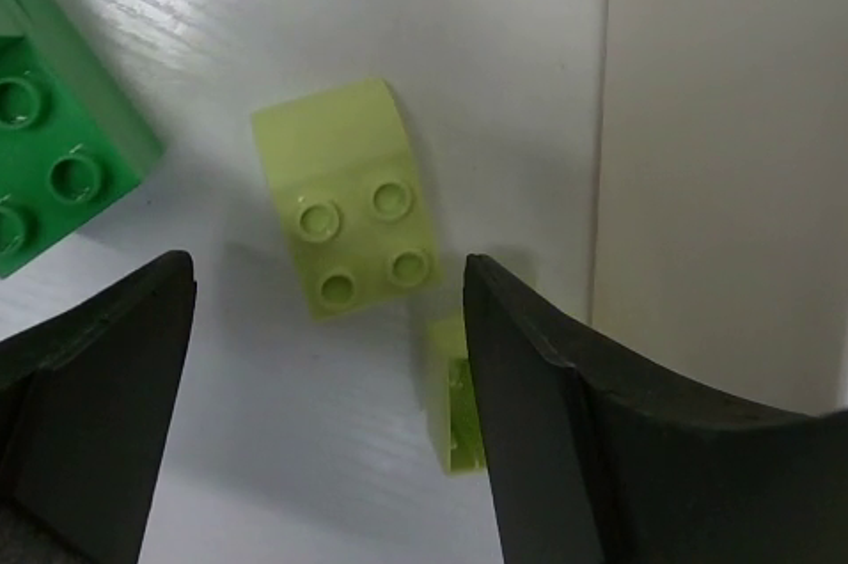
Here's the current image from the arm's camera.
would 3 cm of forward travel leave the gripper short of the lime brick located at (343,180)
No
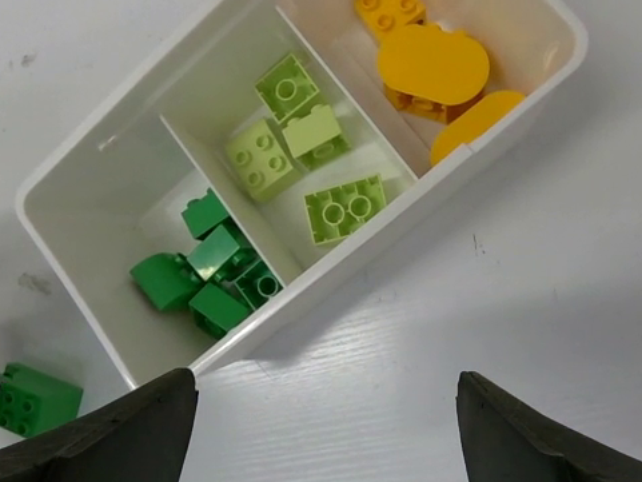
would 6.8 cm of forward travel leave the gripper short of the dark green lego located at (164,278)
Yes
